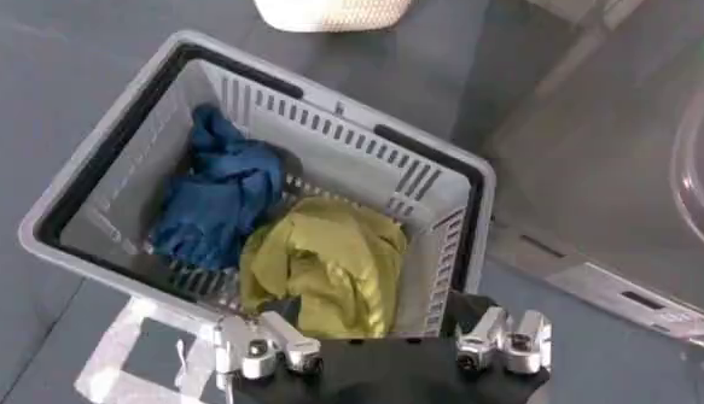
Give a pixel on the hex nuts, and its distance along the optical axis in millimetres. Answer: not in frame
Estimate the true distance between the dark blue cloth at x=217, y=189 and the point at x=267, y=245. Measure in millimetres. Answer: 101 mm
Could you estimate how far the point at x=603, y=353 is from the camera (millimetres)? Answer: 703 mm
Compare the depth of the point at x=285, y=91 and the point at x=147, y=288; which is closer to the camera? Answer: the point at x=147, y=288
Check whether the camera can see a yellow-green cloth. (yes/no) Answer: yes
